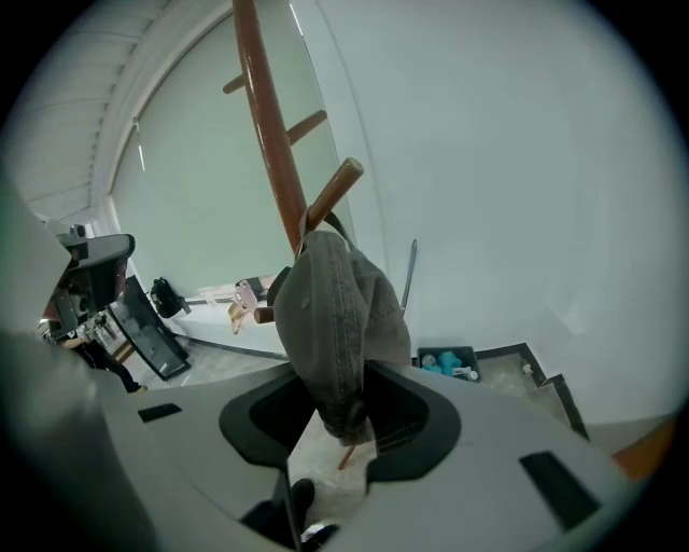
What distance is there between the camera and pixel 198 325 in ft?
6.928

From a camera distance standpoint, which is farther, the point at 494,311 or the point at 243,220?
the point at 243,220

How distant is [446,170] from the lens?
0.395 m

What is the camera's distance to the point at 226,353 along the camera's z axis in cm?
199.3

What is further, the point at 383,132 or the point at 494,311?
the point at 494,311

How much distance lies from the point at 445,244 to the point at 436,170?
246mm

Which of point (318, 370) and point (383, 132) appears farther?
point (383, 132)

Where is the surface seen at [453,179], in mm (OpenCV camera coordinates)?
(338, -300, 403)

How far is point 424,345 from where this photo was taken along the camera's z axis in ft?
2.628

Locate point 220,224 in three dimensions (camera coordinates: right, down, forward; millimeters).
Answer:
(-769, -321, 838)

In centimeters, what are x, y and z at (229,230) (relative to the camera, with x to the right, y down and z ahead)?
(-69.2, -28.0, 84.5)

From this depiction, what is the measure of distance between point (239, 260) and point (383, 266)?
0.902m

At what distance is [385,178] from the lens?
1.468ft

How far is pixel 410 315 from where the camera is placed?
70.8 centimetres

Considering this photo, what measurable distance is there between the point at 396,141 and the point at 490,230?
1.426ft

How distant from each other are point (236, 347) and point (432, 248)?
8.654 feet

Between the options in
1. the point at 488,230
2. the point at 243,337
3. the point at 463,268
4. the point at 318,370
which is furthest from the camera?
the point at 243,337

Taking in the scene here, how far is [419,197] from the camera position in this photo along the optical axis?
457 millimetres

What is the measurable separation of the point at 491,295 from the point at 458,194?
0.474 m

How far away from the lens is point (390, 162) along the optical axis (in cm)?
42.0

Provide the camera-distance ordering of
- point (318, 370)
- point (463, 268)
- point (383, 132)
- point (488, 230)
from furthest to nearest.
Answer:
point (463, 268)
point (488, 230)
point (383, 132)
point (318, 370)

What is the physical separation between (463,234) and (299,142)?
77.2 cm

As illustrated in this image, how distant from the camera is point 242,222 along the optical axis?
0.806m
